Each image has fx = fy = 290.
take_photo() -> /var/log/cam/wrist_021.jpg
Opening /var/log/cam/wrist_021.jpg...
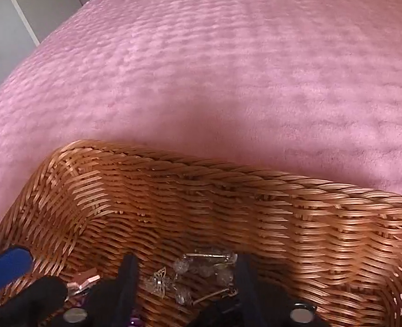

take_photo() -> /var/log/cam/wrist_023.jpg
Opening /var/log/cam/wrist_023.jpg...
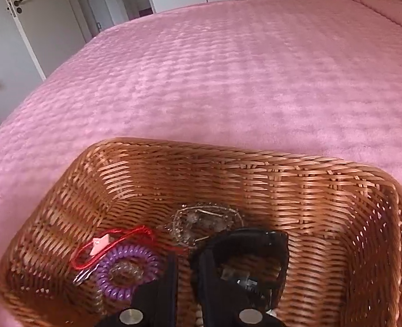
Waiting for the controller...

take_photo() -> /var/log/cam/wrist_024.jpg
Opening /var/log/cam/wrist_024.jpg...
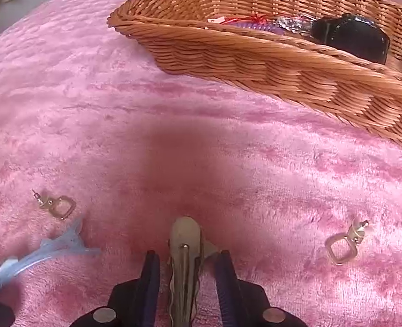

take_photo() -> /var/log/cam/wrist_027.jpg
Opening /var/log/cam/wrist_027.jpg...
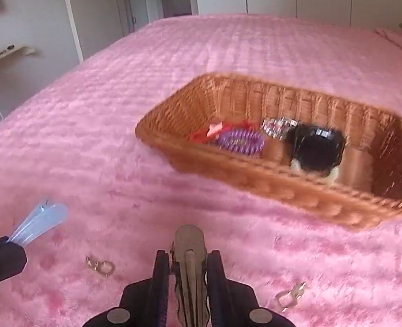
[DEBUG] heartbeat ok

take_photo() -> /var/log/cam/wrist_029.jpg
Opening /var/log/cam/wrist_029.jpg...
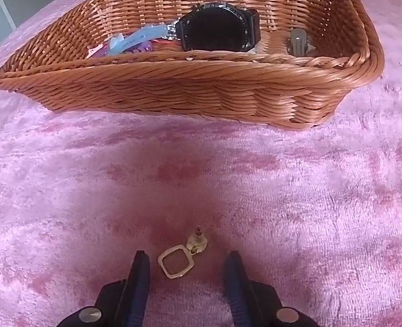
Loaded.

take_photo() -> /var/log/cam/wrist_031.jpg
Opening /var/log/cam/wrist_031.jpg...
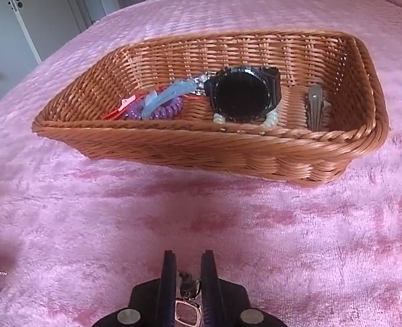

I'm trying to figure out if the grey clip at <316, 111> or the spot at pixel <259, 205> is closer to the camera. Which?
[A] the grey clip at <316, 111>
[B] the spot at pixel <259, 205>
[B] the spot at pixel <259, 205>
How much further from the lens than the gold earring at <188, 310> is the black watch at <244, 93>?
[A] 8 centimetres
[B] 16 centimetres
[A] 8 centimetres
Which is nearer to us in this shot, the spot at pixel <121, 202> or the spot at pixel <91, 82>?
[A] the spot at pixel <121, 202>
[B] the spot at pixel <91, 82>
[A] the spot at pixel <121, 202>
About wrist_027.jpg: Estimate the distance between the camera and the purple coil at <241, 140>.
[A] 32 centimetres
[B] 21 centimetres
[A] 32 centimetres
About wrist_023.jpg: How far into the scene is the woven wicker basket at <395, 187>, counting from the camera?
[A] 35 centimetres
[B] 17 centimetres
[B] 17 centimetres
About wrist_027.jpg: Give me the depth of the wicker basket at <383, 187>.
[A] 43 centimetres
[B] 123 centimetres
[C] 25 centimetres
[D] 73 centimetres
[C] 25 centimetres
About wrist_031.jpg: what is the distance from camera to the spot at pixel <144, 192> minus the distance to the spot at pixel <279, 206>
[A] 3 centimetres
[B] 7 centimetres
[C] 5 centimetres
[A] 3 centimetres
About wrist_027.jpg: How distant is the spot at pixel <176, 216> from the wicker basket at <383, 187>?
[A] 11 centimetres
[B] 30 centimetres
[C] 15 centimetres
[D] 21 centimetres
[D] 21 centimetres
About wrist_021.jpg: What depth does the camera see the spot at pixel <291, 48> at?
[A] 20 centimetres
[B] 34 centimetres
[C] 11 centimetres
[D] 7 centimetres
[B] 34 centimetres
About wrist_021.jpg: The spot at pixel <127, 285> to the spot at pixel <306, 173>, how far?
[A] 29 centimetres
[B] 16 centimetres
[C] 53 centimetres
[B] 16 centimetres
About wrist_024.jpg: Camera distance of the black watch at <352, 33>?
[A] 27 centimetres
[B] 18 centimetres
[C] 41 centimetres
[B] 18 centimetres
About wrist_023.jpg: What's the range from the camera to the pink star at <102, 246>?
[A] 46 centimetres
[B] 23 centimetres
[B] 23 centimetres
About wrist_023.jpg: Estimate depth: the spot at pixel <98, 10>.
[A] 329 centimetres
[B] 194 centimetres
[A] 329 centimetres
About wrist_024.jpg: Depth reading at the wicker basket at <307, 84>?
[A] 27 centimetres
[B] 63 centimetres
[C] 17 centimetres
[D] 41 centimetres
[C] 17 centimetres
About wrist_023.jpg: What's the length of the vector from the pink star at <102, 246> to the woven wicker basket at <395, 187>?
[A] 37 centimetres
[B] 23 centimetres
[B] 23 centimetres
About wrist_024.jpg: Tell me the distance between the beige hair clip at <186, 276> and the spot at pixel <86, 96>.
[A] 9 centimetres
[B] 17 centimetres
[B] 17 centimetres
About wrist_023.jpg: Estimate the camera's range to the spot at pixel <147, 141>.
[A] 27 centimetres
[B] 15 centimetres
[A] 27 centimetres
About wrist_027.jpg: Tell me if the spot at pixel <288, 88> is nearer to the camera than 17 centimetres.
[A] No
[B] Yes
[A] No
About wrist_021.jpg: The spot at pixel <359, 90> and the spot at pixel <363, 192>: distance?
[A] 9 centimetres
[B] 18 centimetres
[B] 18 centimetres
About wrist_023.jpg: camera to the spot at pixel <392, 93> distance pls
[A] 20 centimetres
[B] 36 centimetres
[B] 36 centimetres
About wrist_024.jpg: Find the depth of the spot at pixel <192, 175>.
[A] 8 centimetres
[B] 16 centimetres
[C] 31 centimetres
[B] 16 centimetres
